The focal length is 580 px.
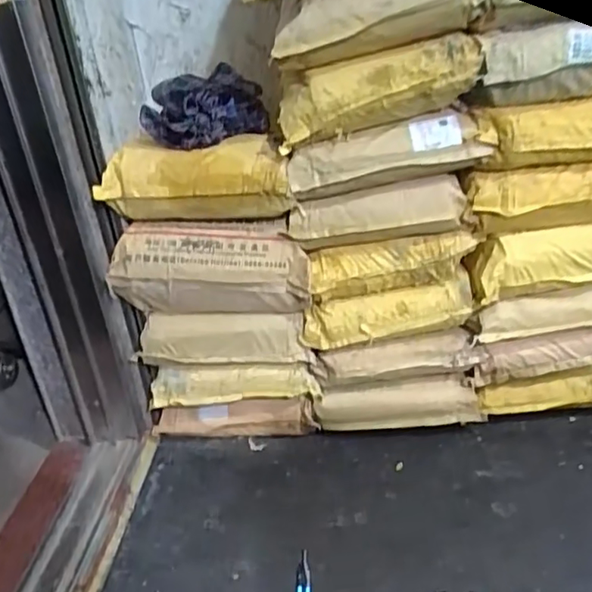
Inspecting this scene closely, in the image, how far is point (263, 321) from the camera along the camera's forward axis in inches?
54.70

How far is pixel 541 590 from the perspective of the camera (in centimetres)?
108.7

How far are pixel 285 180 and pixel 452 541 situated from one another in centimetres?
82.1

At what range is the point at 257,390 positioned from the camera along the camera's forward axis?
142.5 centimetres

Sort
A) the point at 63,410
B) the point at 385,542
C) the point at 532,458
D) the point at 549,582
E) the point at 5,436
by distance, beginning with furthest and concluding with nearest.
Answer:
the point at 5,436, the point at 63,410, the point at 532,458, the point at 385,542, the point at 549,582

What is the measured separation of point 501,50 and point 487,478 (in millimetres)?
907

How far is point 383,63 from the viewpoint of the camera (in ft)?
3.74

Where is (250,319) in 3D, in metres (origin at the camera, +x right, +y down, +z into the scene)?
(-0.107, 0.057, 1.383)

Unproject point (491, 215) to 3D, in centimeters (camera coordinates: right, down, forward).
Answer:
(42.8, -17.6, 126.9)

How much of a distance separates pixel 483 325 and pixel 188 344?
0.69 metres

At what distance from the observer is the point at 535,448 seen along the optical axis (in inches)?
53.16

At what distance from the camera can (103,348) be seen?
1419mm

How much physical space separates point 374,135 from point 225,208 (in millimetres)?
354

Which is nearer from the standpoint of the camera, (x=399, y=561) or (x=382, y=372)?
(x=399, y=561)

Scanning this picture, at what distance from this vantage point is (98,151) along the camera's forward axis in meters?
1.23

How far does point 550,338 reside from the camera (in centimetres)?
135.5

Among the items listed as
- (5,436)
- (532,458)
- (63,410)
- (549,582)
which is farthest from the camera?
(5,436)

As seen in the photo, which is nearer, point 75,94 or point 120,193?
point 75,94

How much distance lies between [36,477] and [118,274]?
2.168ft

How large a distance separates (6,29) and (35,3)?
8.1 cm

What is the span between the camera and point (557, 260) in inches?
50.21

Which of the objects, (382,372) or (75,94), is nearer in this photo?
(75,94)

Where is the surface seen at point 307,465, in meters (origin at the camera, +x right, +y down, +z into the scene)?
(0.028, 0.406, 1.387)
